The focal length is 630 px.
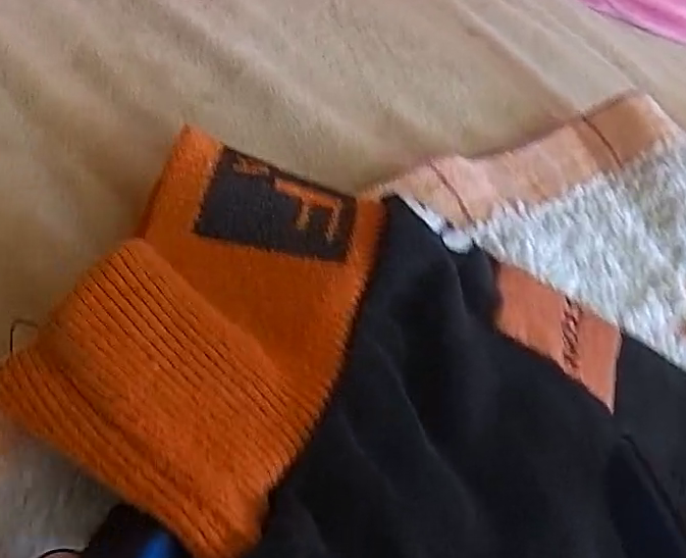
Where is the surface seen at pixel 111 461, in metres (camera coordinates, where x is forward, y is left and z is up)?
(0.090, 0.036, -0.028)

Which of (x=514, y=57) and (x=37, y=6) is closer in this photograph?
(x=37, y=6)

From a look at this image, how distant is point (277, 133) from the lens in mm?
162

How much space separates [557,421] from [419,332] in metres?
0.039

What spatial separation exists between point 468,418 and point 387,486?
0.97 inches

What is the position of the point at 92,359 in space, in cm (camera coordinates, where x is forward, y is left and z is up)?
(9.3, 4.0, -1.2)

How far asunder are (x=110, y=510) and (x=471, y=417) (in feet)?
0.238

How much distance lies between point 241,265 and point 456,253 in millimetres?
51

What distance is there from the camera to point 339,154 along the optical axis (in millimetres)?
167

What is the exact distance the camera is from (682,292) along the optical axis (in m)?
0.184

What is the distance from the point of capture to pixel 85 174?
0.431ft

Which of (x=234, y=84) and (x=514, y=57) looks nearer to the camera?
(x=234, y=84)

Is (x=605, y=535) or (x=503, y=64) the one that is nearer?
(x=605, y=535)

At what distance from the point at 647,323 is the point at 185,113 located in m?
0.145

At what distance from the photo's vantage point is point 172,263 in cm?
11.7

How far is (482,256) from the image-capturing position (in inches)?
5.87

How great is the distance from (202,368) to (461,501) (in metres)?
0.055

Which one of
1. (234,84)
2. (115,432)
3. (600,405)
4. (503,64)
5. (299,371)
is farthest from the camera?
(503,64)

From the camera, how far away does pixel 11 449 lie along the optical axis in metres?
0.092

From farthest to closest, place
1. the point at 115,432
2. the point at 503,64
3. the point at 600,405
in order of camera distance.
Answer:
the point at 503,64 → the point at 600,405 → the point at 115,432

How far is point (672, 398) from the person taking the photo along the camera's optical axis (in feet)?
0.508

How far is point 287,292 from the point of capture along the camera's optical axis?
0.398 feet

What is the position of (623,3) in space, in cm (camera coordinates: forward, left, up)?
(34.7, -17.6, 17.9)
